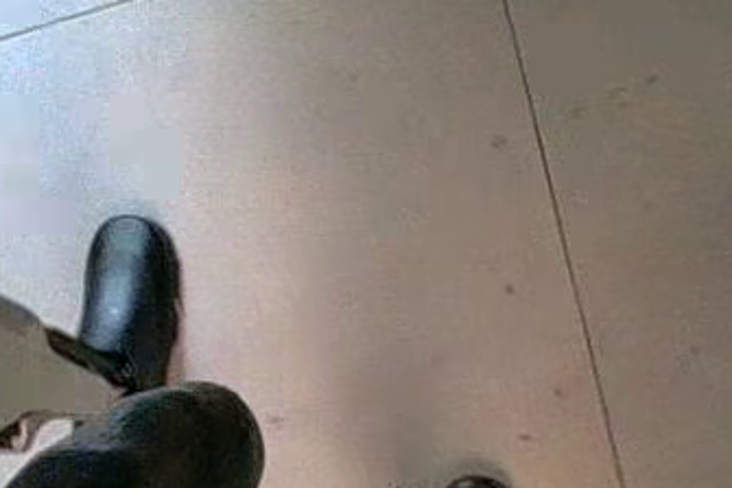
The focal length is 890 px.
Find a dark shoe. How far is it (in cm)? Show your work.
Position in the image: (132, 268)
Endpoints: (85, 299), (178, 310)
Apparent span = √((178 − 85)² + (310 − 299)²) = 94 px
Physical span ≈ 6.3 cm
Distance = focal length × physical span / apparent span = 890 × 6.3 / 94 = 59.6 cm
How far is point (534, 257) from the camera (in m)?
0.601
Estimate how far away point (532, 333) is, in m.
0.604
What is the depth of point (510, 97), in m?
0.597
